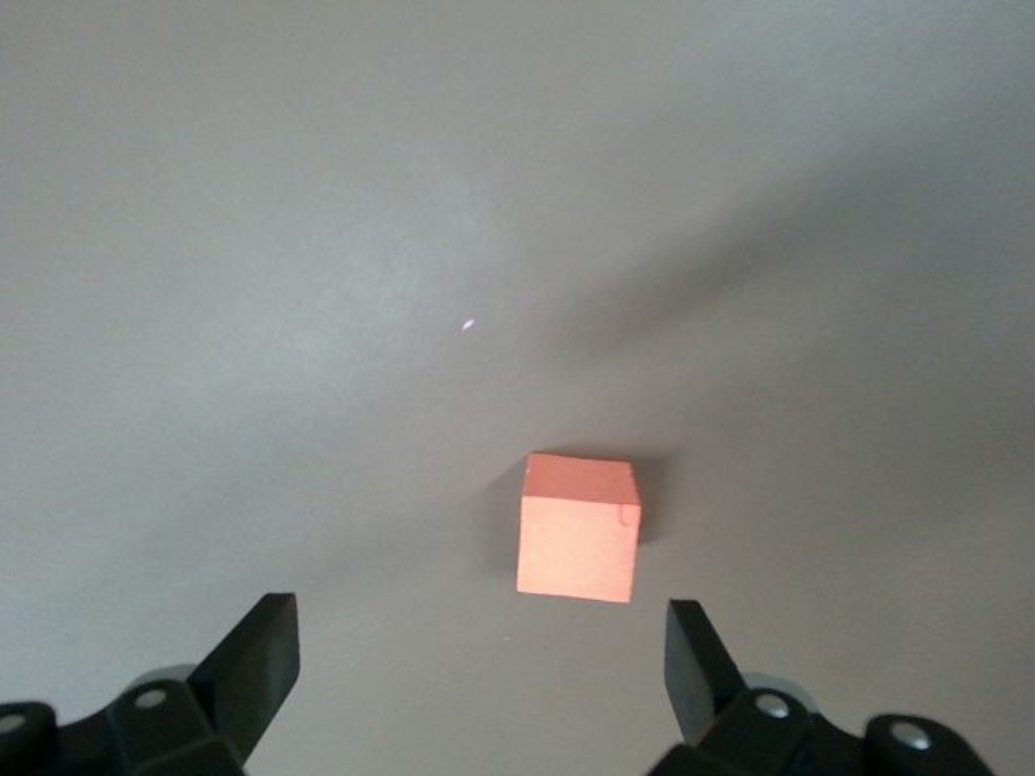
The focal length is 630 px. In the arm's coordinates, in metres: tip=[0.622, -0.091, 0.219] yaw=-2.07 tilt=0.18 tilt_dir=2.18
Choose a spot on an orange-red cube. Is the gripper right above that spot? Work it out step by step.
Orange-red cube: at (579, 505)
Spot straight below the gripper: (534, 406)
Gap right in the image: about 0.026 m
Gap up in the image: about -0.038 m
Image right, in the arm's axes = (cos(yaw), sin(yaw)) = (cos(-2.07), sin(-2.07)) = (-0.479, -0.878)
Image up, in the arm's axes = (-sin(yaw), cos(yaw)) = (0.878, -0.479)
Move = gap right * image right + gap up * image up = 0.026 * (-0.479, -0.878) + (-0.038) * (0.878, -0.479) = (-0.046, -0.005) m
Goal = tip + move = (0.622, -0.091) + (-0.046, -0.005) = (0.576, -0.096) m
Distance to move = sqrt((-0.046)^2 + (-0.005)^2) = 0.046 m
Lined up (within 0.02 m)? 0.046 >= 0.02, so no
